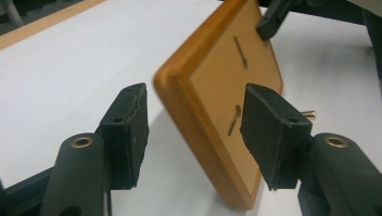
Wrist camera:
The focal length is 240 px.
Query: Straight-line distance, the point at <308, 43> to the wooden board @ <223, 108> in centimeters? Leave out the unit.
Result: 31.6
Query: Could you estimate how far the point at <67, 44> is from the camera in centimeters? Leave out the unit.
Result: 36.2
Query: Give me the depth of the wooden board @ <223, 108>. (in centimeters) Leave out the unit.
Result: 15.4
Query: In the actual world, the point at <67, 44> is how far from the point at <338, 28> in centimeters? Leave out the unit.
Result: 47.2
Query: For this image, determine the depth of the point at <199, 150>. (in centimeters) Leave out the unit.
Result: 14.7
